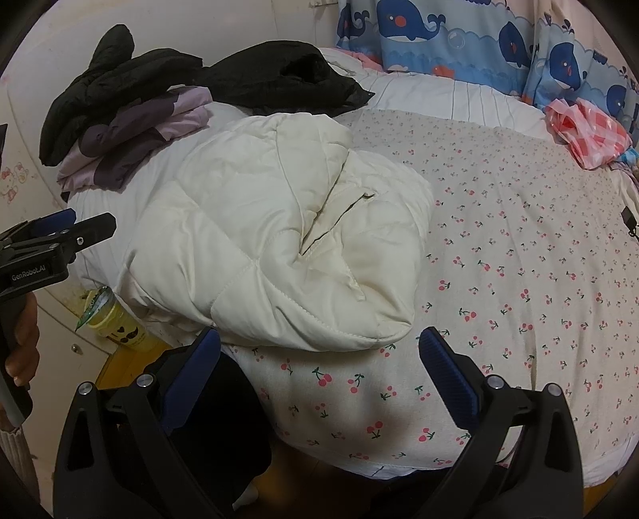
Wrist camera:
From where this photo was taken, how far away is the point at x=401, y=234?
7.5 inches
How far does the point at x=276, y=317 sit from the point at x=145, y=402?
3.6 inches
How far back from the lens is the point at x=145, y=402?
2.0 inches
Distance to the point at x=478, y=86 exceeds distance to the point at x=320, y=294 by how much?
18.6 inches
quick q: the point at x=276, y=317 under 10 inches from the cam? Yes or no?
yes
If I drew a straight line from the point at x=401, y=234 to the point at x=320, y=294, how long would it be?
3.6 inches
I'd like the distance from the camera to the point at x=367, y=186.
9.6 inches
